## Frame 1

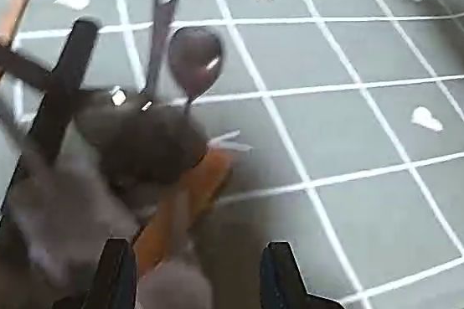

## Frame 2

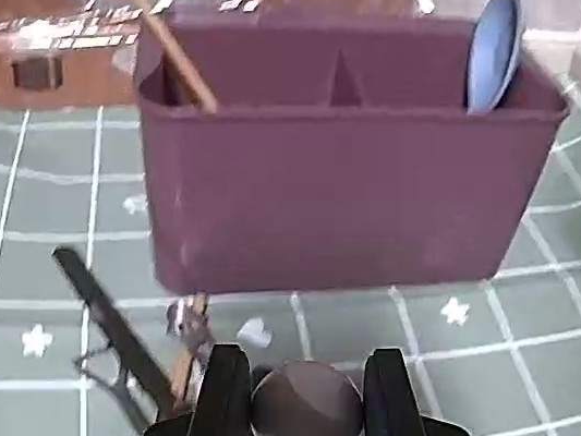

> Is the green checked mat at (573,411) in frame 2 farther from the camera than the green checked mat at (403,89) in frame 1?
Yes.
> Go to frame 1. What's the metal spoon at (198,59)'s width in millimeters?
22 mm.
